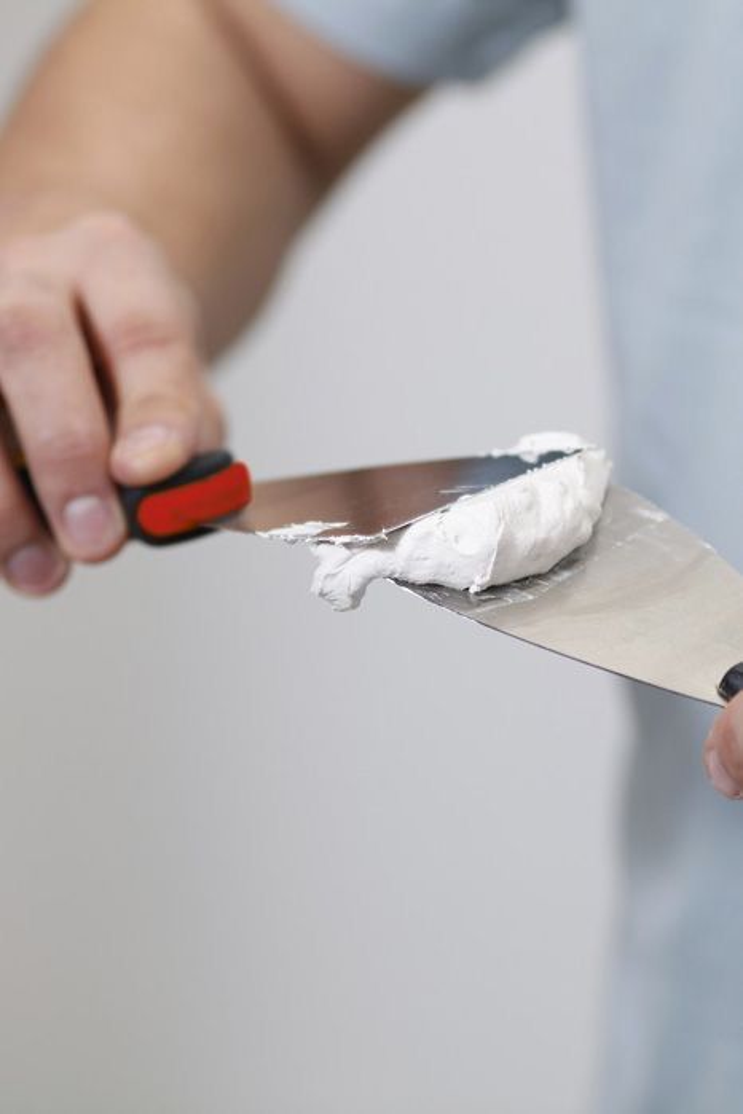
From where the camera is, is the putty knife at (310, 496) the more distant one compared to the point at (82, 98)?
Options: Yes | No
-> No
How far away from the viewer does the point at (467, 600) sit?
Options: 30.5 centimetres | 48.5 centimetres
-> 48.5 centimetres
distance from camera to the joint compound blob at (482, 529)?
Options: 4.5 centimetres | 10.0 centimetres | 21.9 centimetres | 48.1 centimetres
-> 48.1 centimetres
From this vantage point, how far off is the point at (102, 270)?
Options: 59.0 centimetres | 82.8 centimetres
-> 59.0 centimetres
